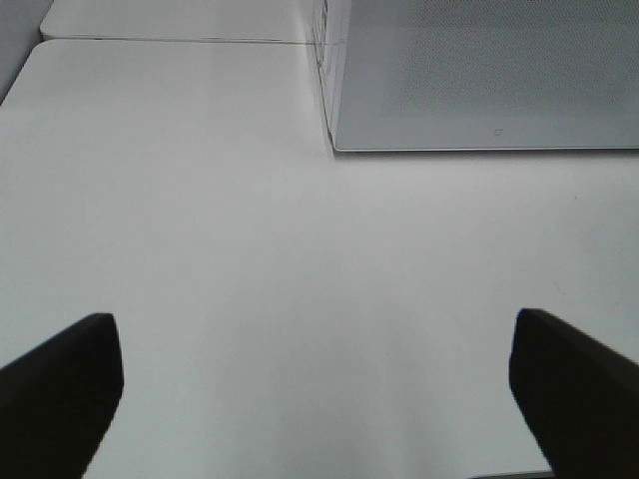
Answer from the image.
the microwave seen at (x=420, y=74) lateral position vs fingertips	0.10 m right
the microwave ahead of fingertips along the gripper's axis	0.38 m
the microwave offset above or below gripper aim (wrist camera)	0.03 m up
